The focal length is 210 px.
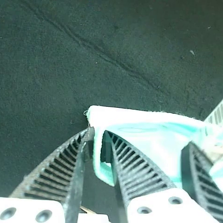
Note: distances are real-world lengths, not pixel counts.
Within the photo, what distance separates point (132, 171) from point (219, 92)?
7.55 inches

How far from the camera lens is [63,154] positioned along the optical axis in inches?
4.43

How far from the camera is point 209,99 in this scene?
0.242 m

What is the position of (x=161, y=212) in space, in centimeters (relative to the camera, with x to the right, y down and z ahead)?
(1.7, 3.4, 7.1)

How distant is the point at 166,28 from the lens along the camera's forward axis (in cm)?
25.6

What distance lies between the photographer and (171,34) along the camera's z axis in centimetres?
25.5

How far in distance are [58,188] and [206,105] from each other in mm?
205

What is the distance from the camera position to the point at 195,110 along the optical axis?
0.792 ft

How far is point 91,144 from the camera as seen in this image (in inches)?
5.20

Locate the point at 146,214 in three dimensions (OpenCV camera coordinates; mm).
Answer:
(12, 35, 72)

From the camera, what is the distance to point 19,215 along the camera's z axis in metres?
0.073

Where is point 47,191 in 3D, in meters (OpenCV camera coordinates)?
(-0.026, 0.033, 0.089)

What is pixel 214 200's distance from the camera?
86 mm

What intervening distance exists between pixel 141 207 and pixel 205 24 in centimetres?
25.3

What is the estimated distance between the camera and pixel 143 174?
3.79 inches
